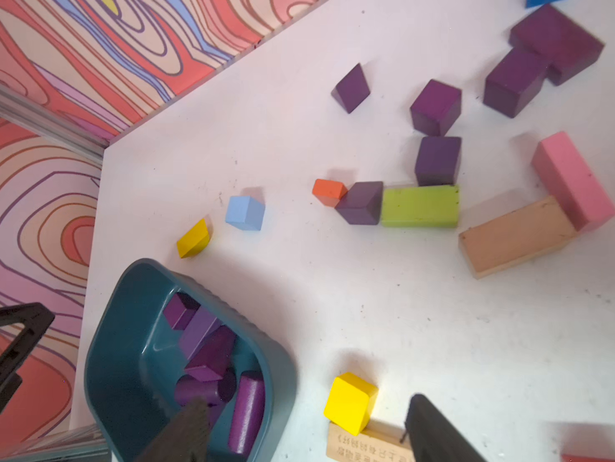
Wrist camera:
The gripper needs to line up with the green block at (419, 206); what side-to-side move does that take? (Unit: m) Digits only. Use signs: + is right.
0.095
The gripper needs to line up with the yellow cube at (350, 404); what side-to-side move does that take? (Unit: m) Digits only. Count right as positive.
0.033
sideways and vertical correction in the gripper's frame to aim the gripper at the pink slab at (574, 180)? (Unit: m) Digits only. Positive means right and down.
(0.174, -0.044)
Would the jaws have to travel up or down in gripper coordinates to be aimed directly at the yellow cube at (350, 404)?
down
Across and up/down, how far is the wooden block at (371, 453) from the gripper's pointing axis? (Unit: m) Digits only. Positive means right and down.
(0.049, 0.140)
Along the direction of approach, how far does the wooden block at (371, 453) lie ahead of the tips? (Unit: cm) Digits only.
6.7
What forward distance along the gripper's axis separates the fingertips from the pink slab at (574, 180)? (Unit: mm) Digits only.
123
